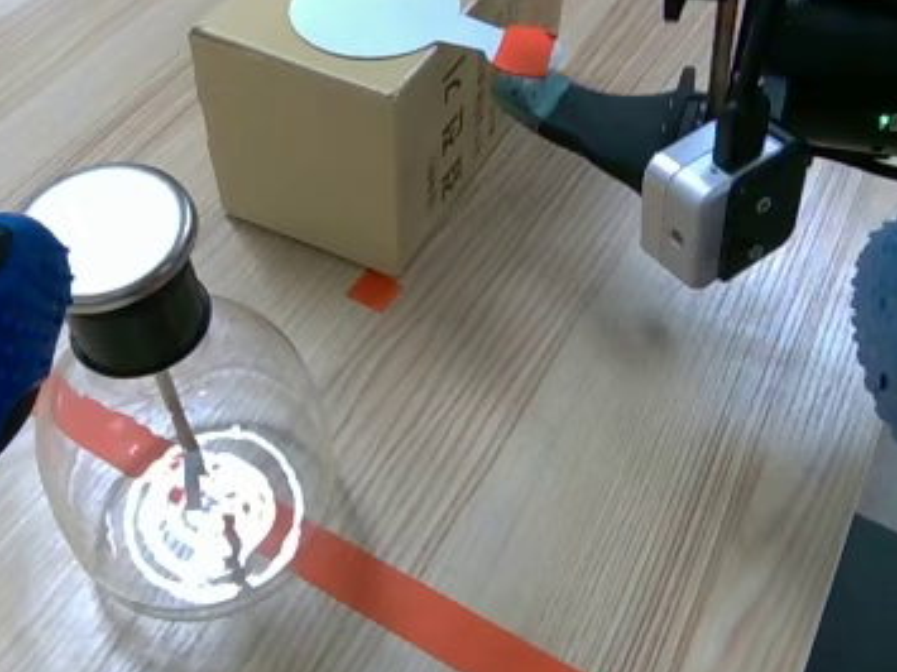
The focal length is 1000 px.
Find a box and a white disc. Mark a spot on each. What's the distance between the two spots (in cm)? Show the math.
Box: at (339, 152), depth ~ 40.2 cm
White disc: at (362, 8), depth ~ 39.8 cm
Difference in the image plane ~ 5.8 cm
Depth difference = 40.2 - 39.8 = 0.4 cm
Total distance = sqrt(difference in the image plane**2 + depth difference**2) = sqrt(5.8**2 + 0.4**2) = 5.8 cm
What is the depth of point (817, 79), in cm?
32.8
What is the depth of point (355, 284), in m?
0.43
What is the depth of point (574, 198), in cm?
46.6
